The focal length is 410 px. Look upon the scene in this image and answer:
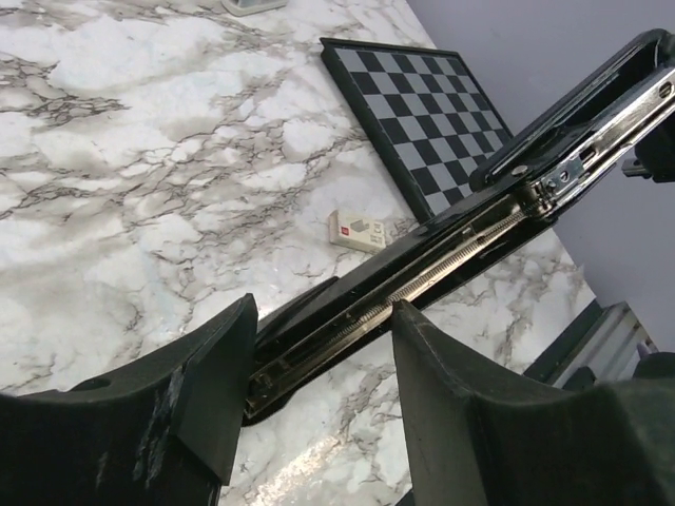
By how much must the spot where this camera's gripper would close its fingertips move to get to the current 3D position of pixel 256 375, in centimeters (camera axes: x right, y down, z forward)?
(-2.3, 2.2, -0.6)

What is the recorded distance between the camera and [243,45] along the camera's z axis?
44.5 centimetres

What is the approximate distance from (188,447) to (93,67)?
359 mm

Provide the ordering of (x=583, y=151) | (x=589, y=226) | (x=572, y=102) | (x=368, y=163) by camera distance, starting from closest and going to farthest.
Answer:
1. (x=583, y=151)
2. (x=572, y=102)
3. (x=368, y=163)
4. (x=589, y=226)

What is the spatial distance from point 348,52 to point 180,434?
524 mm

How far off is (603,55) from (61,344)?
0.73 m

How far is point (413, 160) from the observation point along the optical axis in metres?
0.49

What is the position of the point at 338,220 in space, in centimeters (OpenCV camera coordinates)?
(-0.2, -3.5, 38.6)

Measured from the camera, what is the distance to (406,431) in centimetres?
12.1

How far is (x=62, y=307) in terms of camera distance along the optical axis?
25.1cm

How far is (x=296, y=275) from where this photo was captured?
0.35 m

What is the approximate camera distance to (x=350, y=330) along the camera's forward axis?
0.15m

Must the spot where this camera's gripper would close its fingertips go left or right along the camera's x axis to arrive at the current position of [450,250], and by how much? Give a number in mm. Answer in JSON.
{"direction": "right", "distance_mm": 47}

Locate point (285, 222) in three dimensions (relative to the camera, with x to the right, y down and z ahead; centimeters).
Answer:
(-4.9, -3.2, 37.2)

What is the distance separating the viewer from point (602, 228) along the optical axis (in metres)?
0.65

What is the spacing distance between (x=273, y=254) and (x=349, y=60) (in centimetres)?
29.5

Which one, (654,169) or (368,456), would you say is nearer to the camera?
(654,169)

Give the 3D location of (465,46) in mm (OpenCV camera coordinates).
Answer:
(223, -375, 728)

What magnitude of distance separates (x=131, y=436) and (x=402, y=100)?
0.54 meters

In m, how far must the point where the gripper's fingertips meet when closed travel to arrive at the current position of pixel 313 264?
0.22

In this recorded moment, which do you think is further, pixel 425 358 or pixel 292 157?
pixel 292 157

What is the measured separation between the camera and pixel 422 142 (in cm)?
51.2

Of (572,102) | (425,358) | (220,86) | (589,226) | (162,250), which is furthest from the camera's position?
(589,226)

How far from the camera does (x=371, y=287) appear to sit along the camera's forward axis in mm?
147

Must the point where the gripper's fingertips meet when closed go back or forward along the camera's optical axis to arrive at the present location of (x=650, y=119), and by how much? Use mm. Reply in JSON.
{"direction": "forward", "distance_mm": 23}

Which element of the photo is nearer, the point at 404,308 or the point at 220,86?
the point at 404,308

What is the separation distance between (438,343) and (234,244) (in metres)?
0.26
